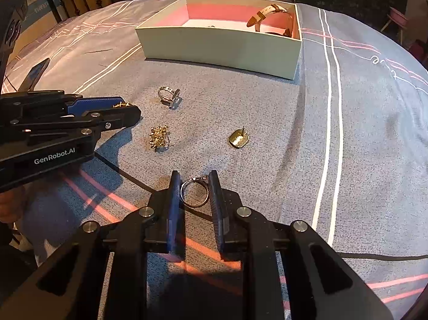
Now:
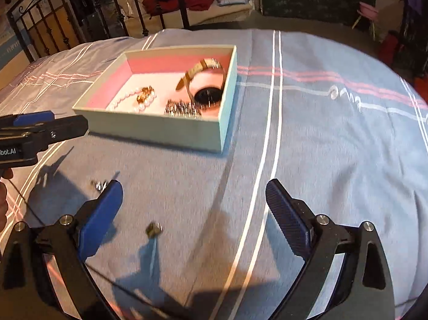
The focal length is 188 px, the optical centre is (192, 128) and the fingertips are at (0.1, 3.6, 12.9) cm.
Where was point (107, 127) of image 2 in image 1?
[176, 47]
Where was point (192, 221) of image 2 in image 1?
[278, 131]
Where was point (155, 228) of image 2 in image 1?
[241, 136]
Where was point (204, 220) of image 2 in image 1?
[290, 131]
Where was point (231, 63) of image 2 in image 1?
[296, 12]
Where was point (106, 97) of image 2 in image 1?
[174, 23]
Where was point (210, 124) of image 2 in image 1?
[293, 43]
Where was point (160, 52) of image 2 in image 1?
out of view
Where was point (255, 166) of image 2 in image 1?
[325, 93]
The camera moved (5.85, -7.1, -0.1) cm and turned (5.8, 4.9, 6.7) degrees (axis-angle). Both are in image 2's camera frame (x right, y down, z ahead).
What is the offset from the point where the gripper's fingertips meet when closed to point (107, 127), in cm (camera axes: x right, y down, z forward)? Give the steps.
Match in image 1: (176, 47)
Lens distortion: too large to triangulate
Depth by eye ≈ 22.1 cm
Right of the camera ≈ -10.8 cm
Down from the camera ≈ -0.1 cm
From the fingertips = (right, down, depth) - fingertips = (-10.8, -0.1, 22.1) - (0.1, 3.6, 12.9) = (-10.9, -3.7, 9.2) cm
Would closing now pinch that exact spot? no
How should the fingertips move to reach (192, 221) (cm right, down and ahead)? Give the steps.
Match in image 1: (278, 131)
Lens distortion: too large to triangulate
Depth by eye ≈ 14.8 cm
Right of the camera ≈ 0.0 cm
Down from the camera ≈ 8.1 cm
From the fingertips = (right, down, depth) - fingertips = (0.0, 8.1, 14.8) - (0.1, 3.6, 12.9) = (-0.1, 4.5, 1.9) cm
Would closing now pinch that exact spot? no
